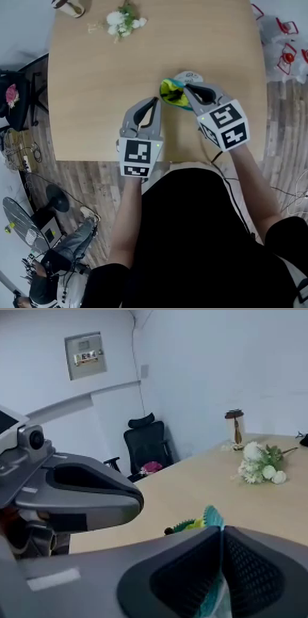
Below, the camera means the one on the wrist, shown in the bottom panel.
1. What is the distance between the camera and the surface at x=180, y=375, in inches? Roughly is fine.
53 in
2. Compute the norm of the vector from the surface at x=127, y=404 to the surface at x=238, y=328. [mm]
1887 mm
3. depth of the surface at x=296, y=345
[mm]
386 mm
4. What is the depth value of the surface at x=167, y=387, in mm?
1668 mm
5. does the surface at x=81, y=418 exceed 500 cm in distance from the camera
no
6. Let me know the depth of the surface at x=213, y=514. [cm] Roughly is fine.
13 cm
